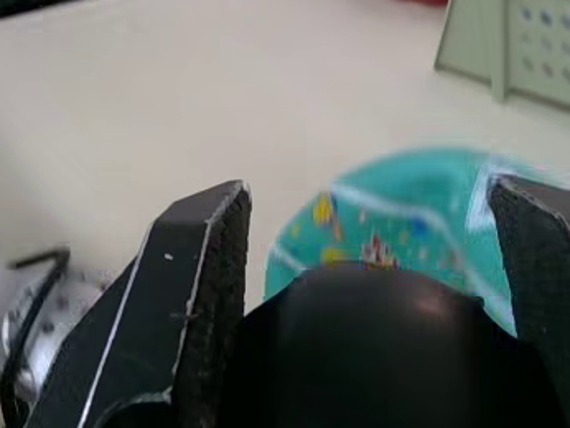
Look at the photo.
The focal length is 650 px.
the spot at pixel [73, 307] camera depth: 11.6 inches
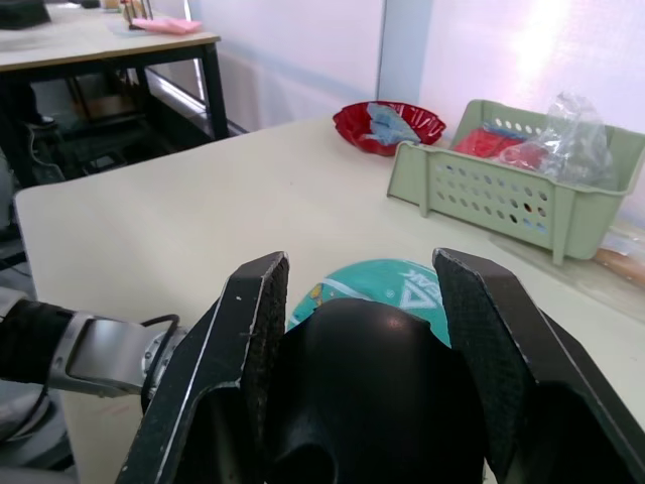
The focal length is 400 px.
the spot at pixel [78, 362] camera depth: 11.7 inches
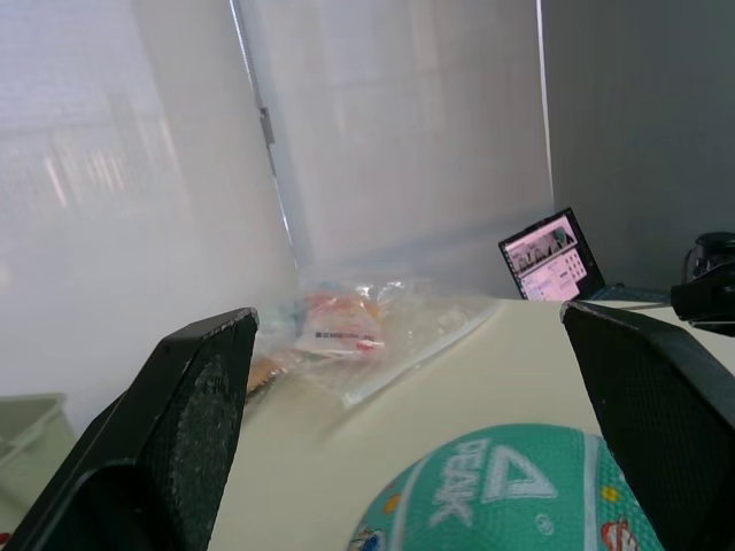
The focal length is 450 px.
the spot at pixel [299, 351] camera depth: 22.4 inches
